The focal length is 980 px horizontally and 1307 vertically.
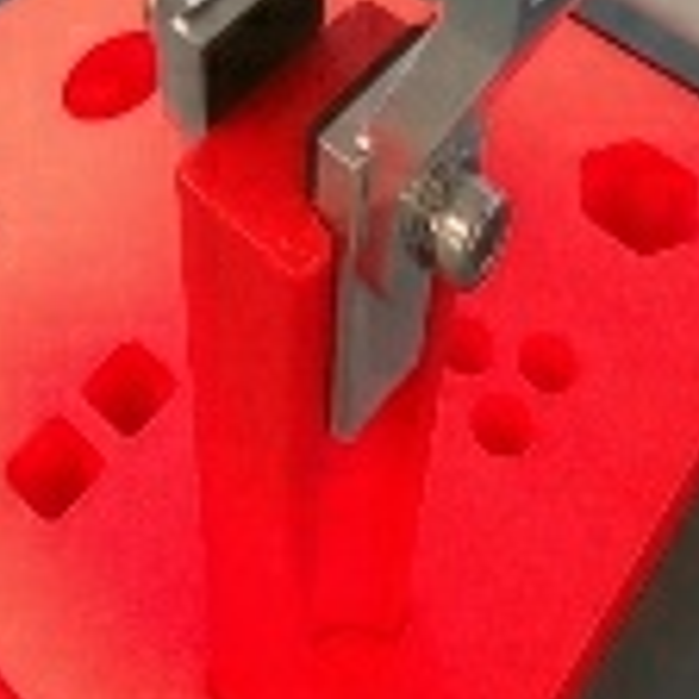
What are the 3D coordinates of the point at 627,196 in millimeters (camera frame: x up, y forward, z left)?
(33, 306, -82)

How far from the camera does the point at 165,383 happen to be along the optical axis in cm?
24.2

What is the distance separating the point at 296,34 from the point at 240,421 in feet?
0.135

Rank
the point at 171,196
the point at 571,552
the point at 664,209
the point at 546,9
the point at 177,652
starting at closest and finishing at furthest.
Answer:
the point at 546,9
the point at 177,652
the point at 571,552
the point at 171,196
the point at 664,209

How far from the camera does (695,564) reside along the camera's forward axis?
28.0 centimetres

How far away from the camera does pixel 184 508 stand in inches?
8.73

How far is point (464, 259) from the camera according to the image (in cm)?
11.9

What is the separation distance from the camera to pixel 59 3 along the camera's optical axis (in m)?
0.315

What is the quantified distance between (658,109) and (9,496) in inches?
8.03

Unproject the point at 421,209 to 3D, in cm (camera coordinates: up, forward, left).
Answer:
(1.2, 11.8, -0.8)

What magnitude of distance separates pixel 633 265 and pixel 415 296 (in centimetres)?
14.8

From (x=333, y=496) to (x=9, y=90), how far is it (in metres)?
0.184

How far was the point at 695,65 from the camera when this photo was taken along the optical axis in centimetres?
38.1

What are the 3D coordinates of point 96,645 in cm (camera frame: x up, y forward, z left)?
(-4.8, 20.2, 5.4)

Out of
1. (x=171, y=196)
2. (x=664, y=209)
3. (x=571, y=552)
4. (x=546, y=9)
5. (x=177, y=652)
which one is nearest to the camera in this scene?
(x=546, y=9)

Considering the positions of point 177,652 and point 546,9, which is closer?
point 546,9

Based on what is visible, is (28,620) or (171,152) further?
(171,152)

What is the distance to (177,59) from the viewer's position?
0.132 m

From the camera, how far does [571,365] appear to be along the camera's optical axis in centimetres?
25.7

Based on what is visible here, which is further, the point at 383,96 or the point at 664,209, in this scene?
the point at 664,209

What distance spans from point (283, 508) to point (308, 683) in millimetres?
39

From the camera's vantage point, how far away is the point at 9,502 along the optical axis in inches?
8.61

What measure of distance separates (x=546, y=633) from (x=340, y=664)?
0.158 feet
